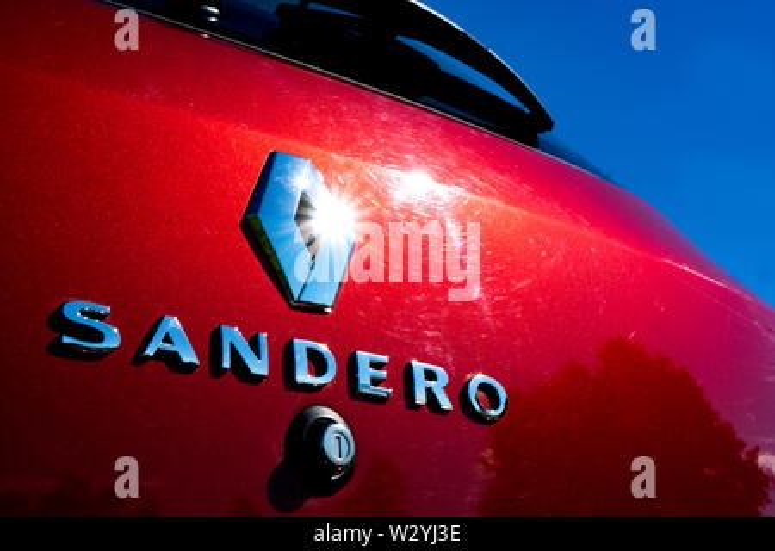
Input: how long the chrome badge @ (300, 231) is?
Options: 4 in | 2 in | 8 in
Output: 4 in
